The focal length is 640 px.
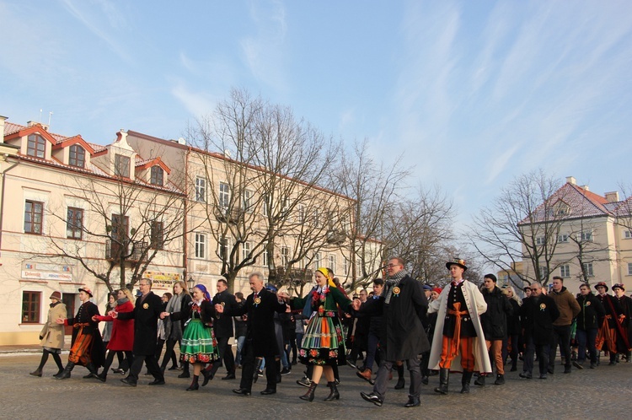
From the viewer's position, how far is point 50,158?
32656 millimetres

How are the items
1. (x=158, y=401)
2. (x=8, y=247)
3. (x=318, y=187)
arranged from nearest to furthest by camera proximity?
(x=158, y=401)
(x=8, y=247)
(x=318, y=187)

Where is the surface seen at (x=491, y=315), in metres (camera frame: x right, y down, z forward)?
(3.34, 1.99, 12.22)

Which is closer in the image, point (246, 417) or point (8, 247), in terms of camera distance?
point (246, 417)

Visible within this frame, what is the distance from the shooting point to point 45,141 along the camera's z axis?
107 ft

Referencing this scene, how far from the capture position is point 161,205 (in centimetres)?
3612

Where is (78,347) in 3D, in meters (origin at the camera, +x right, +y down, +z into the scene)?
(-4.76, 2.77, 12.91)

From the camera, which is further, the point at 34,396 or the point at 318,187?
the point at 318,187

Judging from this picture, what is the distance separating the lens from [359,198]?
3759 cm

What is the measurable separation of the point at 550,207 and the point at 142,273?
3023 centimetres

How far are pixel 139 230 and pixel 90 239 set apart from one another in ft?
8.40

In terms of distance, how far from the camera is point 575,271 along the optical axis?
65812mm

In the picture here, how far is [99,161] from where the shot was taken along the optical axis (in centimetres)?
3591

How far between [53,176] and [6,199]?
2.83 meters

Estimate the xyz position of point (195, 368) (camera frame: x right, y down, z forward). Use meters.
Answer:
(-2.06, 2.72, 11.05)

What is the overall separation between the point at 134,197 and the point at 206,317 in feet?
81.7

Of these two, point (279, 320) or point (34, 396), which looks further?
point (279, 320)

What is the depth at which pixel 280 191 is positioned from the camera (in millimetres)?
33969

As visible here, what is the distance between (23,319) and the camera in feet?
98.9

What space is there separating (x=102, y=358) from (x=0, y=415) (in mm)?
4776

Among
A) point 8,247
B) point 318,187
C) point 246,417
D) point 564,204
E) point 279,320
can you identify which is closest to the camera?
point 246,417

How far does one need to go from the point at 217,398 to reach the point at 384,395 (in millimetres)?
2610

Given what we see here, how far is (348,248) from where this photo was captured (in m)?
37.0
